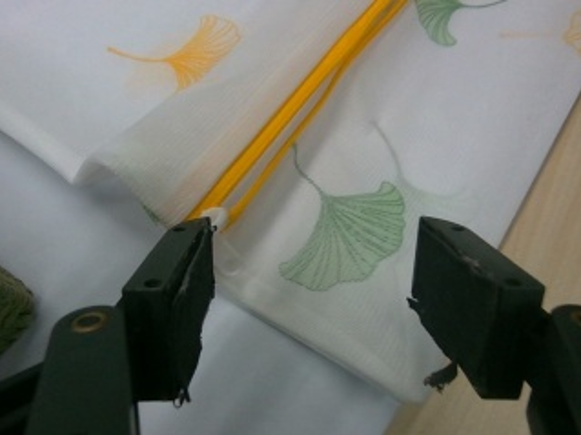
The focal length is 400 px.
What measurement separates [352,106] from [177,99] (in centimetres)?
7.4

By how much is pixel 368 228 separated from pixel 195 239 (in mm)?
78

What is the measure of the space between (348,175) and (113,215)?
0.092m

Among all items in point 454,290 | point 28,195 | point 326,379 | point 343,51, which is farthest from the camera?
point 343,51

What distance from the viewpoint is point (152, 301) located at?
2.71 inches

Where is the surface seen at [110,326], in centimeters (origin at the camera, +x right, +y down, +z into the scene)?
(-3.0, 1.8, 6.5)

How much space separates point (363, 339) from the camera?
0.432 feet

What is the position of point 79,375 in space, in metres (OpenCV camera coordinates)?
(-0.030, 0.022, 0.055)

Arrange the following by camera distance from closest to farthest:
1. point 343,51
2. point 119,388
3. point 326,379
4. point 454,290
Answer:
point 119,388 < point 454,290 < point 326,379 < point 343,51

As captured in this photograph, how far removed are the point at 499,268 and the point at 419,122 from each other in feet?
0.350

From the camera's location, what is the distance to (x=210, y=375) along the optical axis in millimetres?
126

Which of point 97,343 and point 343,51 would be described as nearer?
point 97,343

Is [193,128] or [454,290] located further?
[193,128]

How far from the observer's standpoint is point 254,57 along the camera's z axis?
0.581ft

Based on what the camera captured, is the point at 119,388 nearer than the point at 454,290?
Yes

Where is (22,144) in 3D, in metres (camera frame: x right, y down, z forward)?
(-0.110, -0.030, 0.160)

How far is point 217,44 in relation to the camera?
0.603 feet

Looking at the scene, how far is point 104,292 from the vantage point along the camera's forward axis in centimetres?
13.6

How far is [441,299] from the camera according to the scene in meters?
0.088

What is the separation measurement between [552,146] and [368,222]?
0.107 metres

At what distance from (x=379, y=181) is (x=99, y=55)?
0.457ft

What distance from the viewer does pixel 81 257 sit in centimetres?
14.1

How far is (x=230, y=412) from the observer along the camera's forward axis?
0.122 metres
